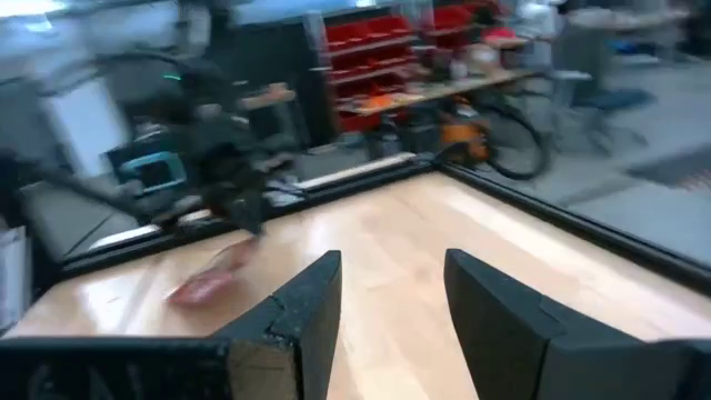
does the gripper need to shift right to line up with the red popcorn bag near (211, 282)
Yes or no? no
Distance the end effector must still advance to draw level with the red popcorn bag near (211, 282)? Roughly 32.5 centimeters ahead of the tips.
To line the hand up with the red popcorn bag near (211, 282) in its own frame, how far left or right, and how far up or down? Go 21.2 centimeters to the left and 22.2 centimeters down.
